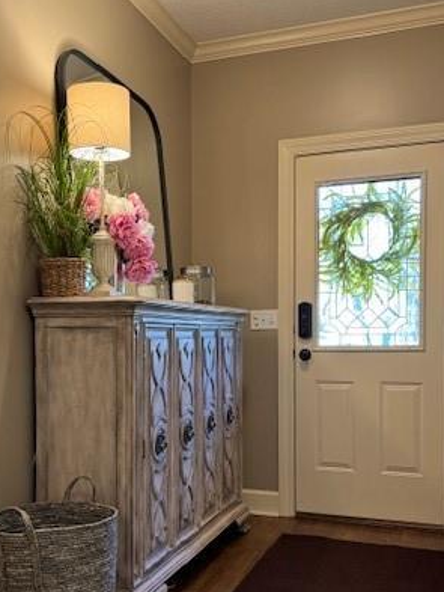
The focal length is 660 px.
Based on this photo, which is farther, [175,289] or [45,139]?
[175,289]

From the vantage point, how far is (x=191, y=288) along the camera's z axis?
3.14 meters

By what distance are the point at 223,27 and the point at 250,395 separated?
6.35 feet

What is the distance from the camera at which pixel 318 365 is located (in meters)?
3.49

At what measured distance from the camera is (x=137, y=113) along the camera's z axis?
10.3 feet

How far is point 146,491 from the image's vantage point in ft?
7.10

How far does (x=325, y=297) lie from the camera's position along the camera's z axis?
3.50 m

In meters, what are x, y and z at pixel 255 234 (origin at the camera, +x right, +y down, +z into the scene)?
(0.18, -0.33, 3.66)

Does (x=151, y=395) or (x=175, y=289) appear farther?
(x=175, y=289)

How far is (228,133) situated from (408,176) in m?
1.01

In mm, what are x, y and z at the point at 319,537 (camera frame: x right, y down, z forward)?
(474, 1164, 3123)

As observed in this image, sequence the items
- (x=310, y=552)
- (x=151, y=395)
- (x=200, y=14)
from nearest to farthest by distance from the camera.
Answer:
(x=151, y=395) → (x=310, y=552) → (x=200, y=14)

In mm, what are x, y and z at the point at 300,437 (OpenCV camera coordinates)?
(419, 759, 3504)

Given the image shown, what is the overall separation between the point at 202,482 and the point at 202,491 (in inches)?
1.5

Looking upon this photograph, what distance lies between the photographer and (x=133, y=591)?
6.68ft

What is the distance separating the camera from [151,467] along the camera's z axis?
2.22m

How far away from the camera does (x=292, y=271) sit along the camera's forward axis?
11.7 ft

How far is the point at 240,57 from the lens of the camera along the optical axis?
148 inches

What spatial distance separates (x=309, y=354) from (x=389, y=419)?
525 millimetres

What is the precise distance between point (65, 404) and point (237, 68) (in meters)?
2.34

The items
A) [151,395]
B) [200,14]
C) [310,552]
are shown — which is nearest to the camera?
[151,395]

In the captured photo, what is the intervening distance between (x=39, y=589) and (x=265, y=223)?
2380 millimetres
